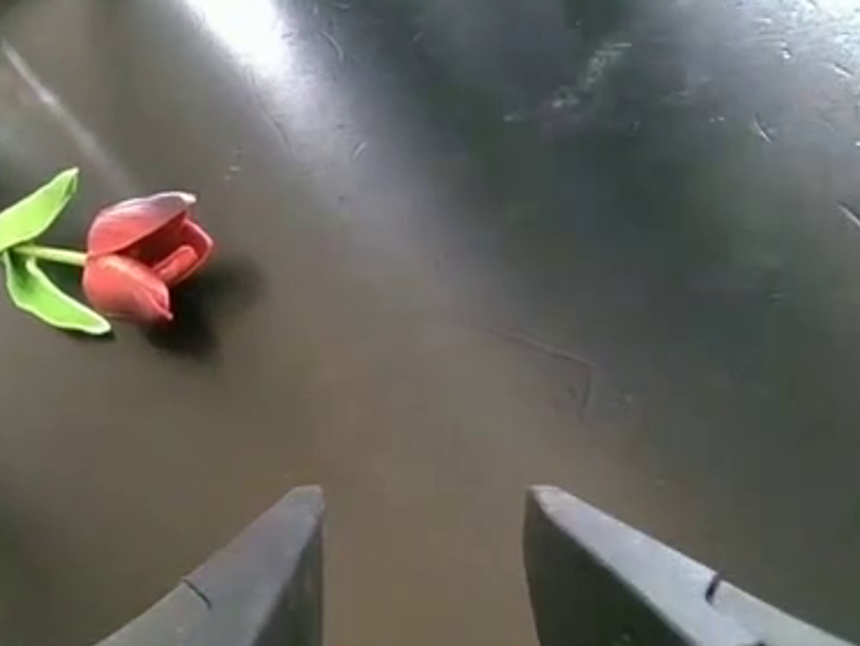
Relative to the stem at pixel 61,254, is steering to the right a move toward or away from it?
away from
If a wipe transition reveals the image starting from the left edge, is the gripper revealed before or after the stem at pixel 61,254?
after
